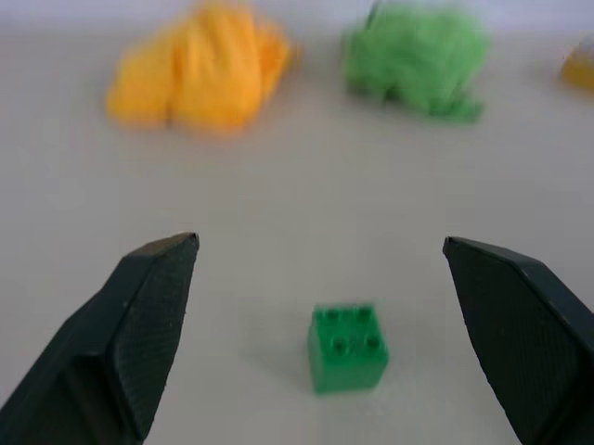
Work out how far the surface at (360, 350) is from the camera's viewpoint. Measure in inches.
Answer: The camera is 6.5 inches from the surface at (360, 350).
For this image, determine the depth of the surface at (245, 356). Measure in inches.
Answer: Somewhere near 7.5 inches.
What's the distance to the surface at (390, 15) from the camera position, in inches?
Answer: Maybe 15.7 inches.
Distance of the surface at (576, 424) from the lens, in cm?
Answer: Maybe 6.0 centimeters.
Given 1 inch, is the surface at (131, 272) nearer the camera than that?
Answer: nope
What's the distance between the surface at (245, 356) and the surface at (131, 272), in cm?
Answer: Roughly 13.5 centimeters in a straight line.
